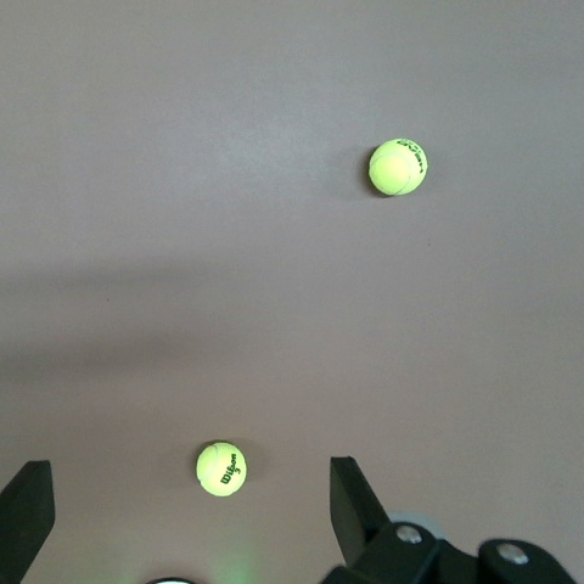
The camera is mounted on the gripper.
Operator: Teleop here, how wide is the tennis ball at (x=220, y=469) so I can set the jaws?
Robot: 6.9 centimeters.
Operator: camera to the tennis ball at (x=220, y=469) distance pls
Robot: 61.9 centimeters.
